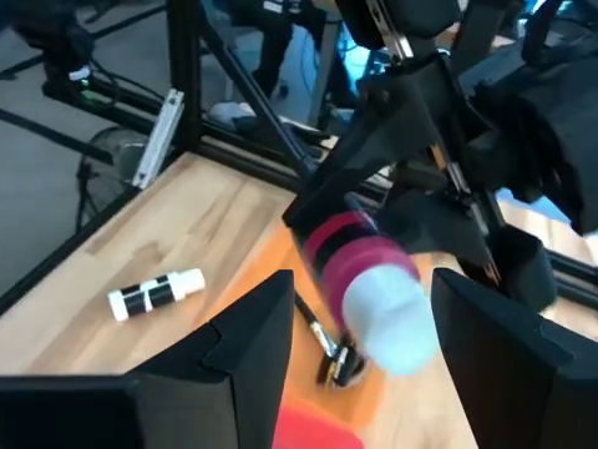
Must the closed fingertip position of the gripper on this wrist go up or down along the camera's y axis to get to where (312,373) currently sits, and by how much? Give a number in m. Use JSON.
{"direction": "down", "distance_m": 0.147}

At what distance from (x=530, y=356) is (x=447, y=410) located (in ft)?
1.45

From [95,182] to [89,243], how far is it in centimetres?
103.4

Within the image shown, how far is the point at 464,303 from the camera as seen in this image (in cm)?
8.4

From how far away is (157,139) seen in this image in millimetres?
618

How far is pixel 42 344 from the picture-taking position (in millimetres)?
439

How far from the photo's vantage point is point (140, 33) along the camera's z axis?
2931 millimetres

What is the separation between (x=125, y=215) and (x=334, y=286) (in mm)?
496

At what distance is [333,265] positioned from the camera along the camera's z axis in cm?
15.3

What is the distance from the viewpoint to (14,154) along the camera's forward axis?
6.113ft

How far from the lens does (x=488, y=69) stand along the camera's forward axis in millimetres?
173

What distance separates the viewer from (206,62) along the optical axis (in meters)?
0.58

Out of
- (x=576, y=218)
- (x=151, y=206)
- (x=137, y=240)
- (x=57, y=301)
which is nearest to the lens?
(x=576, y=218)

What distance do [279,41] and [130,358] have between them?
1.67 m

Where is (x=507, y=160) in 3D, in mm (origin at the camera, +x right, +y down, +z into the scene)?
(91, -28, 168)

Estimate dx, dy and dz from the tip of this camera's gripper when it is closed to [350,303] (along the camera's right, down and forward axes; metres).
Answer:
(-0.002, 0.009, 0.029)

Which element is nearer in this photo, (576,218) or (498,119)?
(576,218)

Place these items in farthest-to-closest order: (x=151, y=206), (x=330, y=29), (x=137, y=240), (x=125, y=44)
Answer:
(x=125, y=44)
(x=330, y=29)
(x=151, y=206)
(x=137, y=240)

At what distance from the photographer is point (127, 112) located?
2.353 feet

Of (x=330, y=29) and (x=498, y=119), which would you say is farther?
(x=330, y=29)

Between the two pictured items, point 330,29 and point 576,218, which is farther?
point 330,29

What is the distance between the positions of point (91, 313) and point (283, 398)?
233 mm

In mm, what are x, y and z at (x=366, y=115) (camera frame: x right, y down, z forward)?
(32, -51, 187)

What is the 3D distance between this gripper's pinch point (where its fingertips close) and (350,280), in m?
0.03

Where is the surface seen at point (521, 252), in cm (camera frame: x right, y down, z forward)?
(10.9, 1.4, 18.9)

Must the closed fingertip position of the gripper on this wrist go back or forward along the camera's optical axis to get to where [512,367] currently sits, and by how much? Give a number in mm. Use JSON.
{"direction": "back", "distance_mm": 41}

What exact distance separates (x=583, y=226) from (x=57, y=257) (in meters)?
0.55
